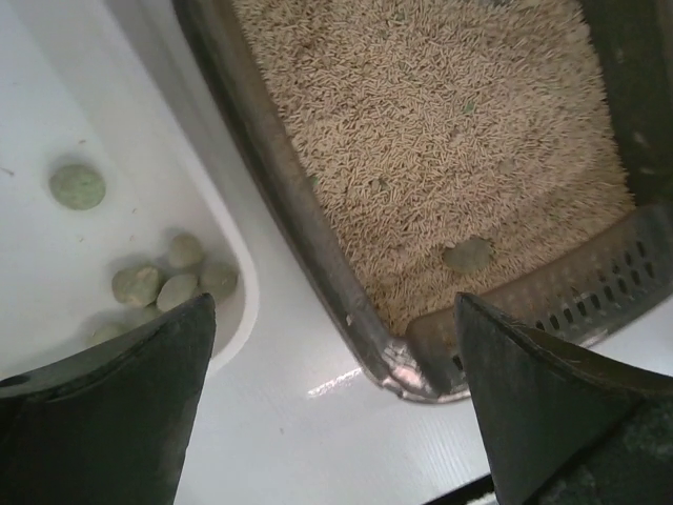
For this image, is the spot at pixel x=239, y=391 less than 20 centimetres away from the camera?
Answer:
no
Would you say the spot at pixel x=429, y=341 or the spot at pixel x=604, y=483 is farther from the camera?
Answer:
the spot at pixel x=429, y=341
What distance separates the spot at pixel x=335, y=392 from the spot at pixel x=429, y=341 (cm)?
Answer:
12.5 centimetres
